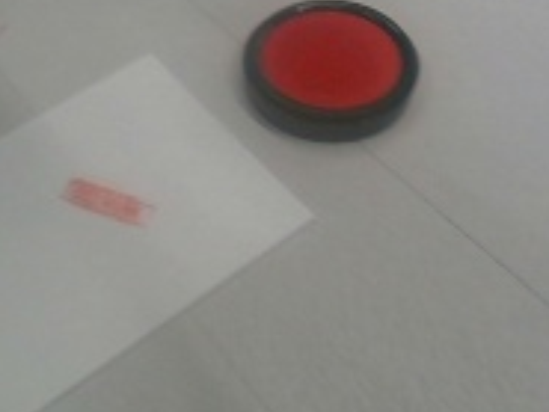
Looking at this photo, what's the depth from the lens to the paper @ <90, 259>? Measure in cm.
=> 22.0 centimeters, roughly.
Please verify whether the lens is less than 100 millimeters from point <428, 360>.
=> Nope
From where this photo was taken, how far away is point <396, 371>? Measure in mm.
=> I'd estimate 204 millimeters.
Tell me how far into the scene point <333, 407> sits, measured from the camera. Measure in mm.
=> That's 197 millimeters.
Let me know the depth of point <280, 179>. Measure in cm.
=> Estimated at 24.0 centimeters.
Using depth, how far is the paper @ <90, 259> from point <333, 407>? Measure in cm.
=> It comes to 9.3 centimeters.
